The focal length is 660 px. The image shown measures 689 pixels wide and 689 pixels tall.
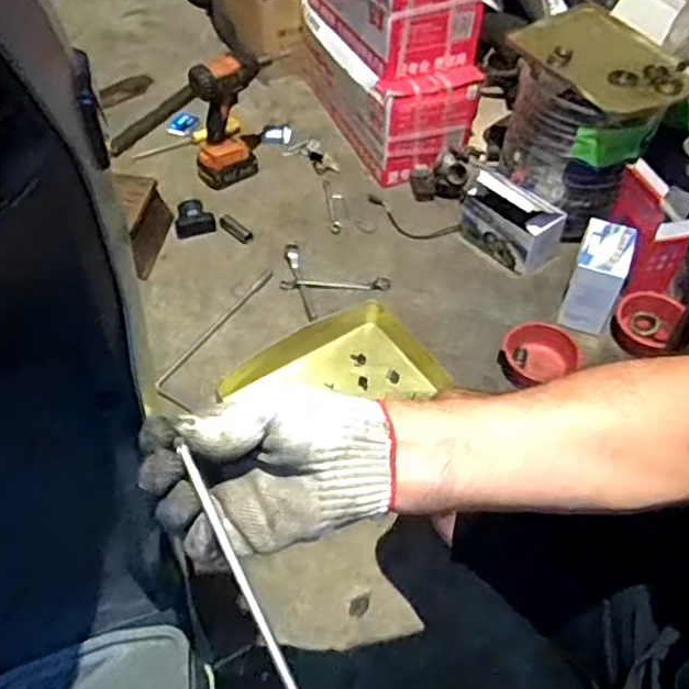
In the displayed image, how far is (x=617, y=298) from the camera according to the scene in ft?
3.74

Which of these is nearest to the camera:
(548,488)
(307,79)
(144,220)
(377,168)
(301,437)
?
(301,437)

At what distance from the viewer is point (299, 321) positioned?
45.86 inches

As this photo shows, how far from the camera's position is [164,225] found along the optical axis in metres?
1.30

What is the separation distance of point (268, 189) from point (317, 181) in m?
0.11

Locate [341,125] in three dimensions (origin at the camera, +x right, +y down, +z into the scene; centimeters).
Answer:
(-0.8, -52.8, 160.0)

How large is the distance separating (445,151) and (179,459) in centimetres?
122.1

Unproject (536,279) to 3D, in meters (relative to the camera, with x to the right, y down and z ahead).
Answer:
(0.358, -0.121, 1.240)

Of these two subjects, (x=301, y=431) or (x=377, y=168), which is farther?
(x=377, y=168)

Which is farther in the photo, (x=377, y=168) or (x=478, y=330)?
(x=377, y=168)

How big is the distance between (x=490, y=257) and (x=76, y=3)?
1.51 meters

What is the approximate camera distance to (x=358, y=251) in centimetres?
128.7

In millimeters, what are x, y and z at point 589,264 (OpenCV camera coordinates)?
(395, -129, 1074)

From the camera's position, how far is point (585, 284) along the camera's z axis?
1127 mm

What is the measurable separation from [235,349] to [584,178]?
0.70 metres

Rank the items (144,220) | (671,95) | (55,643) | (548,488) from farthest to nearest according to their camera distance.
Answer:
(144,220), (671,95), (55,643), (548,488)

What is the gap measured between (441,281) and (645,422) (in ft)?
2.83

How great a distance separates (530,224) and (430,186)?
0.28 m

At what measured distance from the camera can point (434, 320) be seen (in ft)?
3.90

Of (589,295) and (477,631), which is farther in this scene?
(589,295)

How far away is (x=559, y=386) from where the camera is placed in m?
0.41

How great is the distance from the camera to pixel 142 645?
1.573 ft

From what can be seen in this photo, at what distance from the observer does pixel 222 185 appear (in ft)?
4.56
